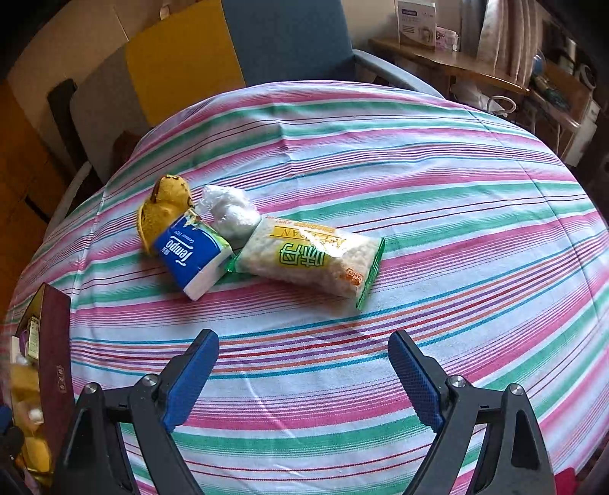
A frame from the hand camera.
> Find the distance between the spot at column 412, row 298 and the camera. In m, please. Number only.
0.160
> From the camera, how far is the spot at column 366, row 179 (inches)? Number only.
8.6
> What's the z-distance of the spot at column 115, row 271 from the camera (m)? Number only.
0.220
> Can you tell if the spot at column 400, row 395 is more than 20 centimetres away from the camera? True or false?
False.
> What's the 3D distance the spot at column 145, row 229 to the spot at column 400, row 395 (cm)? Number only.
26.4
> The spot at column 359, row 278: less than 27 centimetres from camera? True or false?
True.
